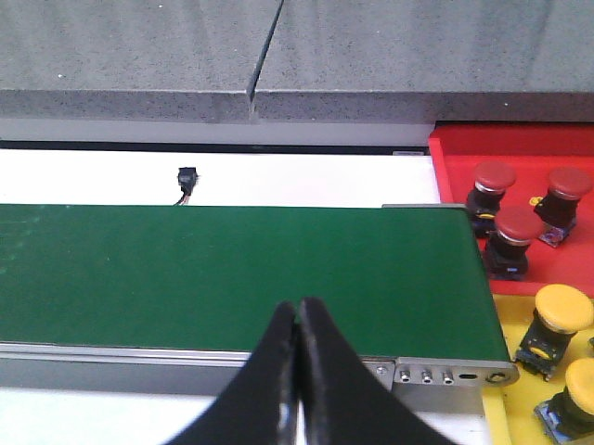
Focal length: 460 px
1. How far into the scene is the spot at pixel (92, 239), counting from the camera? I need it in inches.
16.1 in
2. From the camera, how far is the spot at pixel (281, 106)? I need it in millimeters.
545 mm
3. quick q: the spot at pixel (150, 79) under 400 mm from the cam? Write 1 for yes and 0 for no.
0
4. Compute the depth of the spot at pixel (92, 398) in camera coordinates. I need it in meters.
0.378 m
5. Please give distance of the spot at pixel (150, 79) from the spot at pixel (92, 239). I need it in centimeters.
24.7 cm
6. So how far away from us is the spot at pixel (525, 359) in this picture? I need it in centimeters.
36.1 cm
